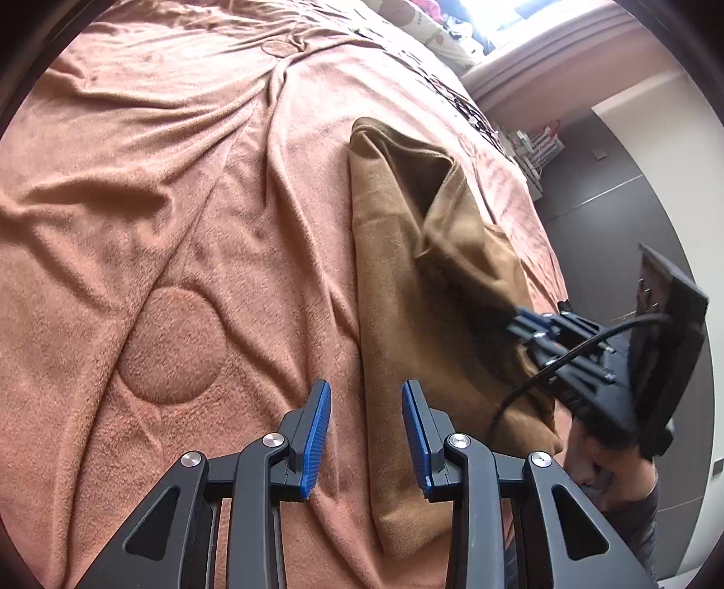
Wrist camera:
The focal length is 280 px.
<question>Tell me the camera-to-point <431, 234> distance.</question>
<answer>About 15.4 centimetres.</answer>
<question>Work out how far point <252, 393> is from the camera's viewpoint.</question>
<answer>I'd estimate 11.7 centimetres.</answer>
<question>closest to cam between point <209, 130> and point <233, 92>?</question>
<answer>I'd say point <209, 130>.</answer>
